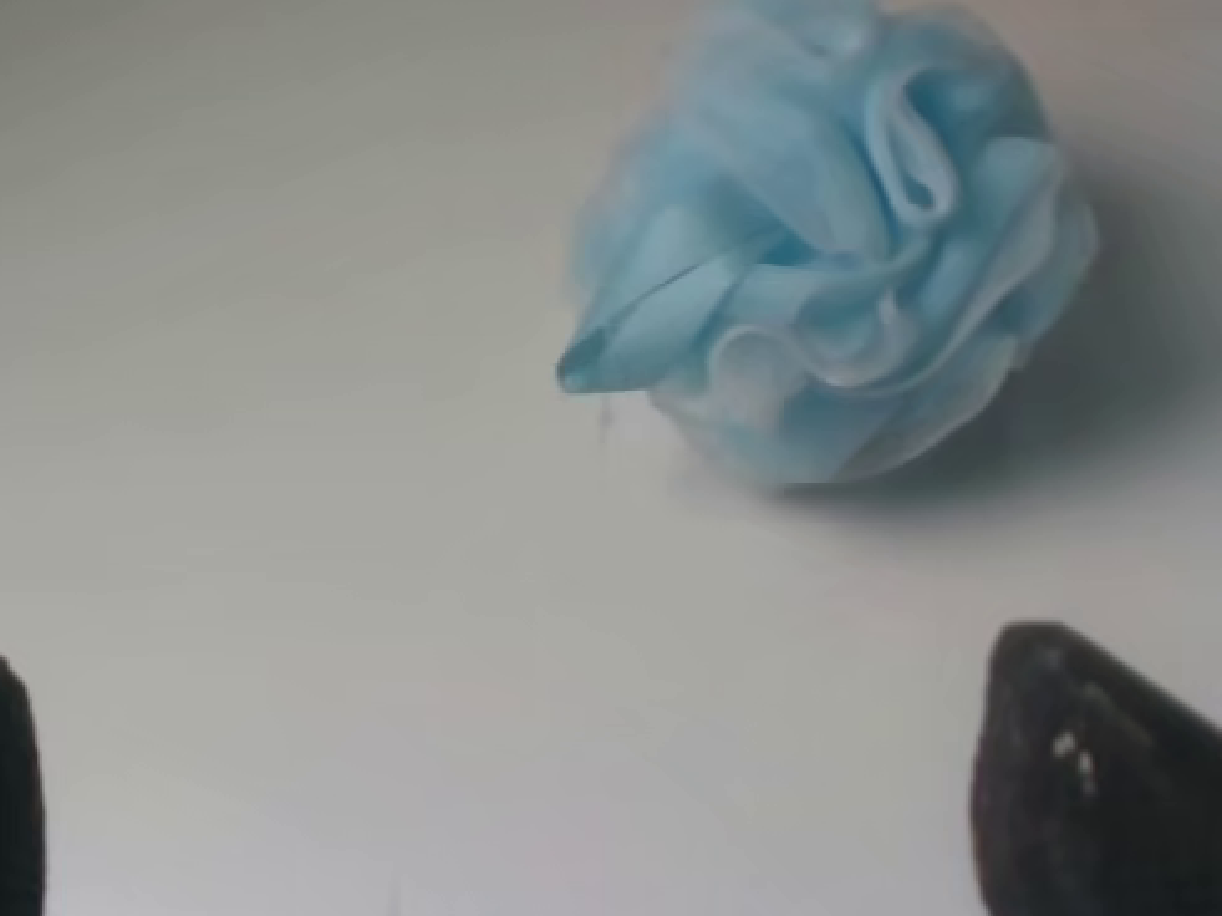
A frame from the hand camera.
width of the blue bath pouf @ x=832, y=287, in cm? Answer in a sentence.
It's about 11.3 centimeters across.

